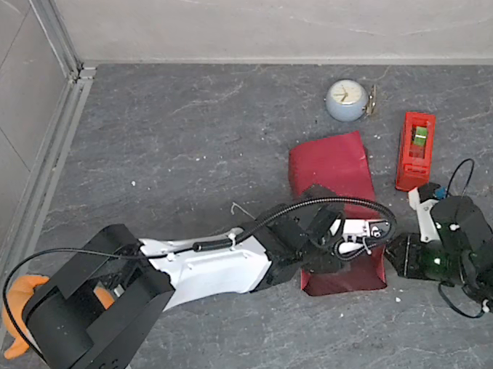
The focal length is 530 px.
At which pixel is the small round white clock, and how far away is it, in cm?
(346, 99), 110.8 cm
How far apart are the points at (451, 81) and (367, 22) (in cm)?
23.2
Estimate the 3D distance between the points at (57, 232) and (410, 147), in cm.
67.4
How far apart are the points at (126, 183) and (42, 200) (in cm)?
16.5
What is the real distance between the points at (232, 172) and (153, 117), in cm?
22.9
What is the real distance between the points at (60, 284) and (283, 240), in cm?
28.8
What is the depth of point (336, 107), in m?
1.115
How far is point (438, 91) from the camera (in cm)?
117.9
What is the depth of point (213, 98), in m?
1.168
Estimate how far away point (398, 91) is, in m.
1.183
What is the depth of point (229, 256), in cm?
58.8
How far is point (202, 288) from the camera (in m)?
0.562
